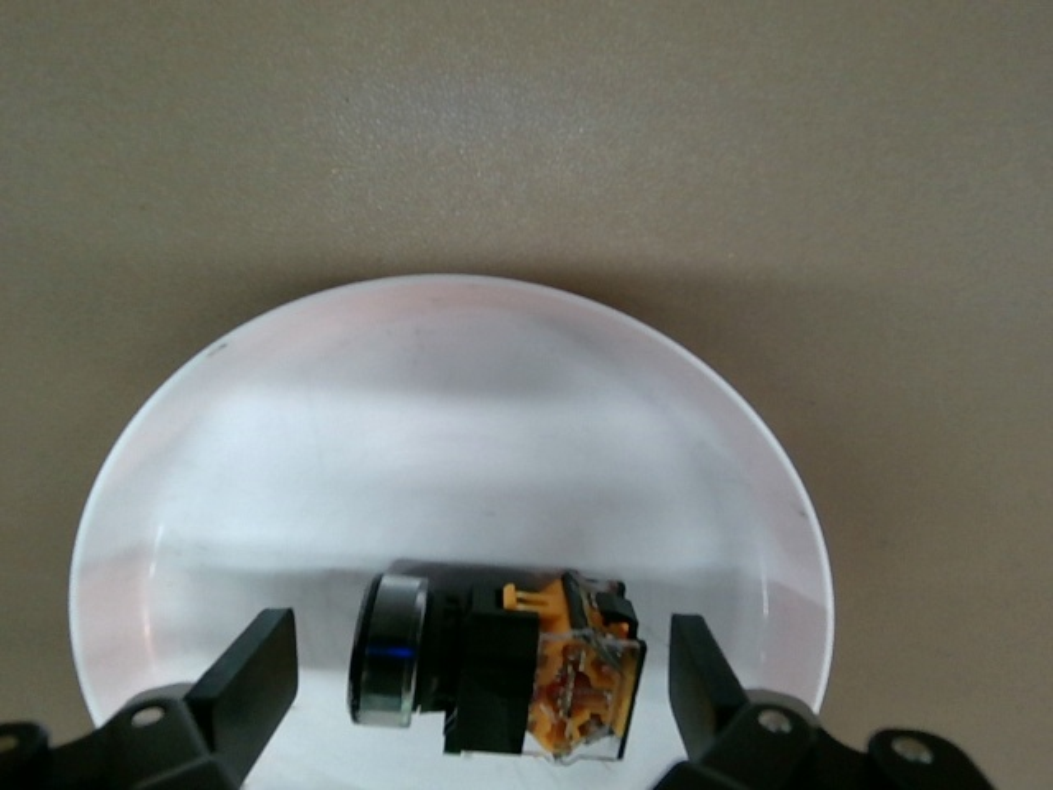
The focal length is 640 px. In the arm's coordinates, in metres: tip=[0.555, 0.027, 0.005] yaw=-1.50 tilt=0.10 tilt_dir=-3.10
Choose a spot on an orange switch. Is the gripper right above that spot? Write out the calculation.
Orange switch: pixel (494, 667)
Where the gripper would land: (488, 629)
Gap right in the image ≈ 0.002 m
Gap up in the image ≈ 0.003 m
Image right, in the arm's axes = (cos(yaw), sin(yaw)) = (cos(-1.50), sin(-1.50)) = (0.071, -0.997)
Image up, in the arm's axes = (-sin(yaw), cos(yaw)) = (0.997, 0.071)
Move = gap right · image right + gap up · image up = 0.002 · (0.071, -0.997) + 0.003 · (0.997, 0.071) = (0.003, -0.002) m
Goal = tip + move = (0.555, 0.027) + (0.003, -0.002) = (0.558, 0.025) m
Distance to move = √(0.003² + (-0.002)²) = 0.004 m
Lined up (within 0.02 m)? 0.004 < 0.02, so yes
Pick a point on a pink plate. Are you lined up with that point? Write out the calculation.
Pink plate: pixel (463, 428)
Where the gripper would land: (488, 629)
Gap right in the image ≈ -0.005 m
Gap up in the image ≈ 0.053 m
Image right, in the arm's axes = (cos(yaw), sin(yaw)) = (cos(-1.50), sin(-1.50)) = (0.071, -0.997)
Image up, in the arm's axes = (-sin(yaw), cos(yaw)) = (0.997, 0.071)
Move = gap right · image right + gap up · image up = -0.005 · (0.071, -0.997) + 0.053 · (0.997, 0.071) = (0.052, 0.009) m
Goal = tip + move = (0.555, 0.027) + (0.052, 0.009) = (0.607, 0.036) m
Distance to move = √(0.052² + 0.009²) = 0.053 m
Lined up (within 0.02 m)? 0.053 ≥ 0.02, so no
